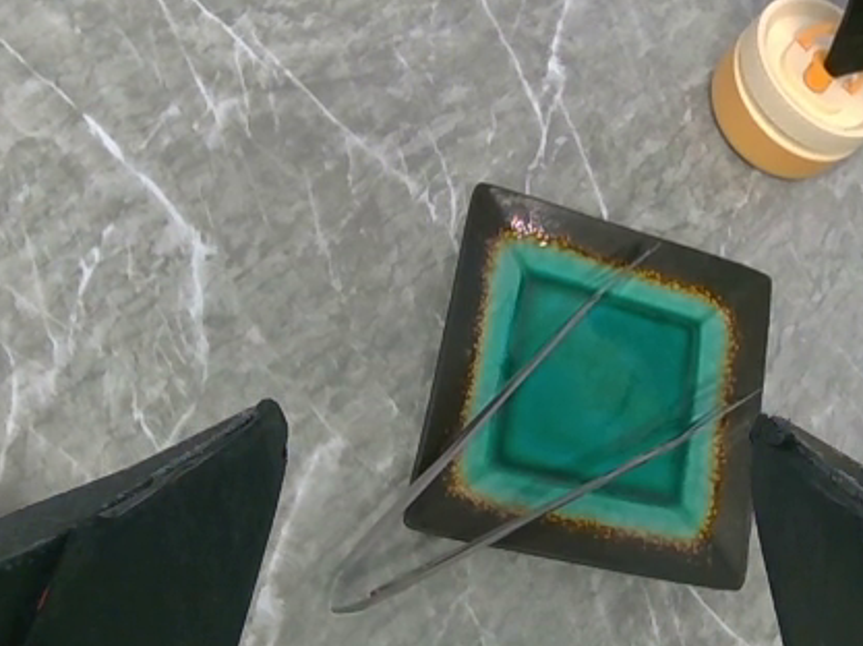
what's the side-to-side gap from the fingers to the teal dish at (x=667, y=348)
Estimate: 7.9 cm to the right.
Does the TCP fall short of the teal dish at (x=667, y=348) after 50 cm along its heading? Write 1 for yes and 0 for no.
0
